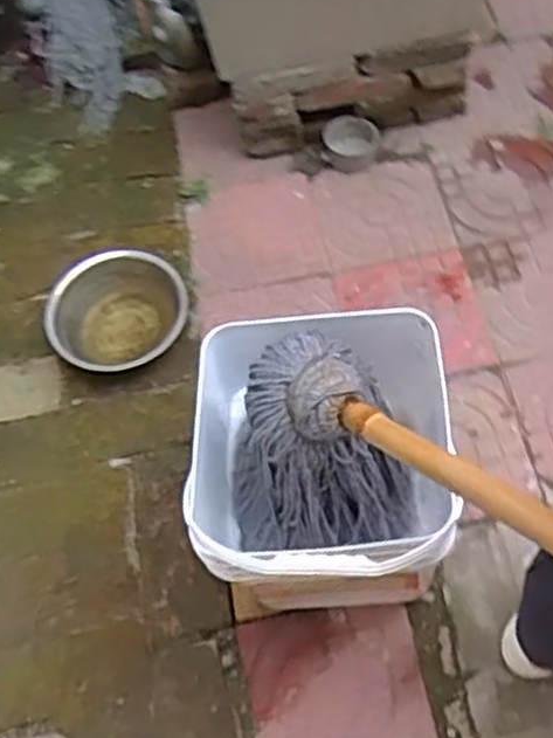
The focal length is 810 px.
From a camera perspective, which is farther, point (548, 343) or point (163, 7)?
point (163, 7)

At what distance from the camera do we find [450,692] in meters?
1.158

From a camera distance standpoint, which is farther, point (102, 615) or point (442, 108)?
point (442, 108)

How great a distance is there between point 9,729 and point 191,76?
1246 millimetres

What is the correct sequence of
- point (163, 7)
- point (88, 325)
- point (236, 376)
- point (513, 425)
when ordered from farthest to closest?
1. point (163, 7)
2. point (88, 325)
3. point (513, 425)
4. point (236, 376)

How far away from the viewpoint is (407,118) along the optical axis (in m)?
1.605

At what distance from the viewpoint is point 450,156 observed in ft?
5.245

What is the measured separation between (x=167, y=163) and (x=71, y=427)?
0.609 m

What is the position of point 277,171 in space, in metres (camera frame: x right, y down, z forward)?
(0.003, -0.403, 1.625)

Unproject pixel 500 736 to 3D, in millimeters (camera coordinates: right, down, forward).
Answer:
(307, 496, 1127)

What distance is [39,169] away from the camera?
1656 millimetres

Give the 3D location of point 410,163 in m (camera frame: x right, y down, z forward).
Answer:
(0.273, -0.418, 1.601)

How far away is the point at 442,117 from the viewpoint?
1.619 metres

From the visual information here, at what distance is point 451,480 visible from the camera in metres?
0.758

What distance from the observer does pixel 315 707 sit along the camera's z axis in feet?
3.855

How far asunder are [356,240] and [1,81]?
2.783 ft

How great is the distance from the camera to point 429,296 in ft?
4.778

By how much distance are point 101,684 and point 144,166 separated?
974mm

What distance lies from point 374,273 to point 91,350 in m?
0.530

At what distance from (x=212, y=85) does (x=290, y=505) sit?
101.9cm

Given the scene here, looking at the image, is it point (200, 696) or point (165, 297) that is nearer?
point (200, 696)

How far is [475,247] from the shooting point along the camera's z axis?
1.487 metres

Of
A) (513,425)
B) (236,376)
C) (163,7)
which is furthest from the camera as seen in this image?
(163,7)
